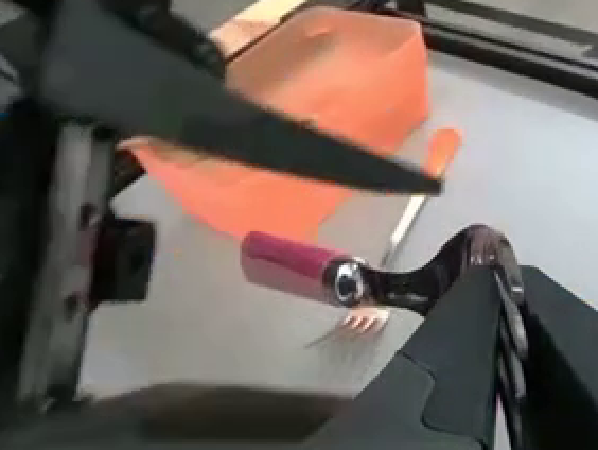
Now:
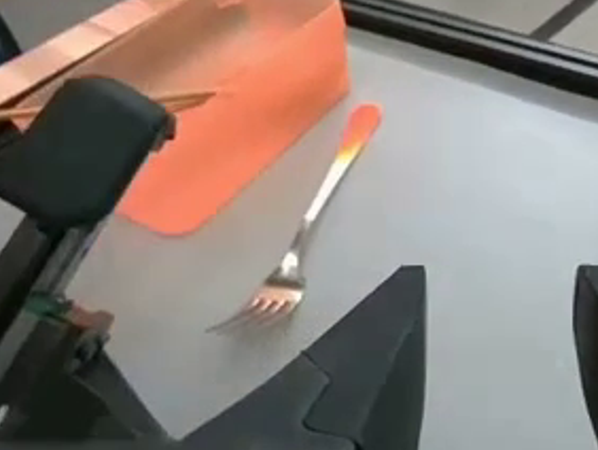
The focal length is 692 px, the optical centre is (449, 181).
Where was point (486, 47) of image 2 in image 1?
[563, 71]
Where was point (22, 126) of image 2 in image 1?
[140, 155]
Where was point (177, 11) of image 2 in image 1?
[270, 40]
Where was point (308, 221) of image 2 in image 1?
[394, 243]
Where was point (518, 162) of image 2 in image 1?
[593, 185]
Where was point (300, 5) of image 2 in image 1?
[384, 35]
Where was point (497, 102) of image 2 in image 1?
[573, 125]
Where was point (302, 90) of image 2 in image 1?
[387, 116]
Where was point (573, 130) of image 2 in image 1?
out of view
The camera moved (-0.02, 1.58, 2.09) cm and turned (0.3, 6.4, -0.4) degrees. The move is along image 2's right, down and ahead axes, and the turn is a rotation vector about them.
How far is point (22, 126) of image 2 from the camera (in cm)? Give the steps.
In image 1: (140, 155)
Lens distortion: small
With the camera's turn undone = (140, 155) rotated by (-0.3, -6.4, 0.4) degrees = (42, 155)
Shift in y = 155 - 126 = 29 px
Pixels from centre = 155 - 181 = -26 px
Depth = (focal length * move down - pixels from centre * move ahead) / shift = (692 * 1.58 - (-26) * 2.09) / 29 = (1093.36 - (-54.34)) / 29 = 1147.7 / 29 = 39.6 cm
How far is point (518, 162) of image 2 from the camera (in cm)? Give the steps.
In image 1: (593, 185)
Lens distortion: small
With the camera's turn undone = (593, 185) rotated by (-0.3, -6.4, 0.4) degrees = (514, 189)
Shift in y = 189 - 162 = 27 px
Pixels from centre = 189 - 181 = 8 px
Depth = (focal length * move down - pixels from centre * move ahead) / shift = (692 * 1.58 - 8 * 2.09) / 27 = (1093.36 - 16.72) / 27 = 1076.64 / 27 = 39.9 cm
